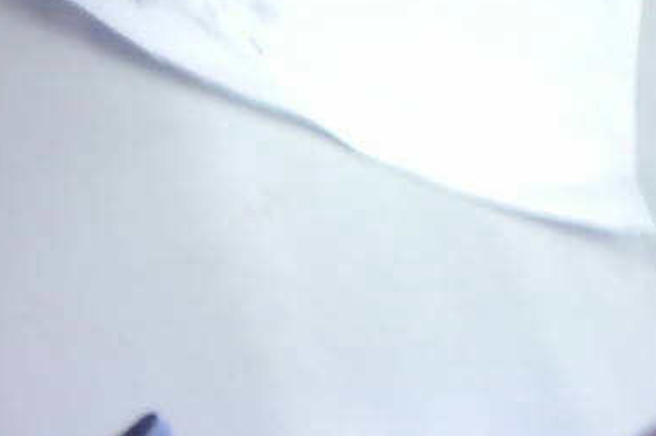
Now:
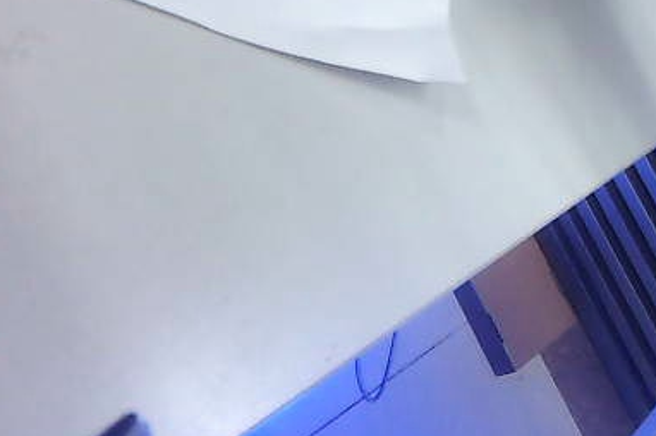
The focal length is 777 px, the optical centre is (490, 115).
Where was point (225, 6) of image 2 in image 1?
[449, 166]
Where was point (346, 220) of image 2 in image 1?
[549, 363]
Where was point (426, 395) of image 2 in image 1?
out of view
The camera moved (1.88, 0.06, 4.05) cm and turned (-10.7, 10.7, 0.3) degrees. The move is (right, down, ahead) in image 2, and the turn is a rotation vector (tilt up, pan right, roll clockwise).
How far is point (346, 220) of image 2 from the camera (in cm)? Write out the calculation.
Same point in image 1: (549, 363)
Lens distortion: small
Without the rotation = (549, 363) rotated by (10.7, -10.7, -0.3) degrees = (404, 211)
Disparity in x = 404 - 346 = 58 px
Pixels from centre = 404 - 490 = -86 px
Depth = (focal length × move right - pixels from centre × move ahead) / disparity = (777 × 1.88 - (-86) × 4.05) / 58 = (1460.76 - (-348.3)) / 58 = 1809.06 / 58 = 31.2 cm
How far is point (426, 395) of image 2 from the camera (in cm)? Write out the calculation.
Same point in image 1: out of view, so can't triangulate
Depth ≈ 117.4 cm
